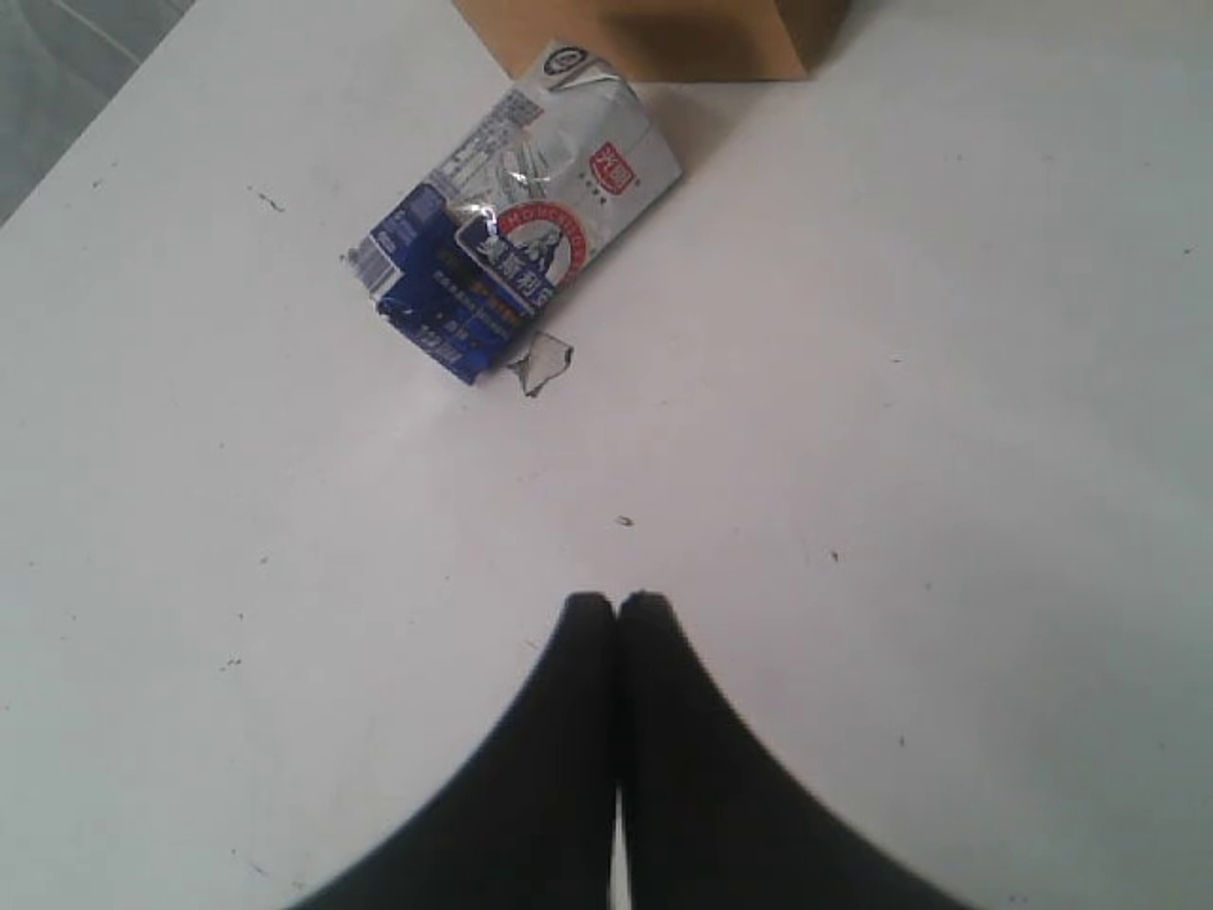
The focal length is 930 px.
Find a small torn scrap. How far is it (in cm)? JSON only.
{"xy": [550, 359], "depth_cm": 28.7}
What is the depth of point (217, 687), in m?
0.293
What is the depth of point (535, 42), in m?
0.335
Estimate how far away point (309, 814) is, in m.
0.250
